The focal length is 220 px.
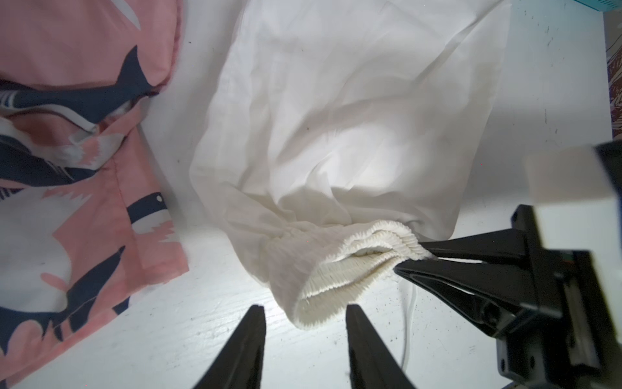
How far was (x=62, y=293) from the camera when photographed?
137 mm

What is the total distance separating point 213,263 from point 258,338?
10.5 centimetres

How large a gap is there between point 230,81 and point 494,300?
233mm

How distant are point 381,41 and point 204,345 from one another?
1.007 ft

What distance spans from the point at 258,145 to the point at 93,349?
17.3cm

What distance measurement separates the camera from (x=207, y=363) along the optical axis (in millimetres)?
169

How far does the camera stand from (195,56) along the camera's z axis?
0.169 m

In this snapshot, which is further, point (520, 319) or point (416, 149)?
point (416, 149)

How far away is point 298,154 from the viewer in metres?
0.192

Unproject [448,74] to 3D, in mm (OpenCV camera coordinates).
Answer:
(169, -132, 262)

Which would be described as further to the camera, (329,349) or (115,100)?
(329,349)

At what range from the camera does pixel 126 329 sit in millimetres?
152

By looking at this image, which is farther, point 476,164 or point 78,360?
point 476,164

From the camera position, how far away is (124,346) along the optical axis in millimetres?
151

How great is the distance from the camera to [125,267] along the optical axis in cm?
13.1

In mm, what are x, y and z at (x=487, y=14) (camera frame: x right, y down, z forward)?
(235, -217, 285)

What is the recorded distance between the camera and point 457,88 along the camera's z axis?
267 millimetres

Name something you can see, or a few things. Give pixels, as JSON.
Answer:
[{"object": "waistband", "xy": [336, 269]}]
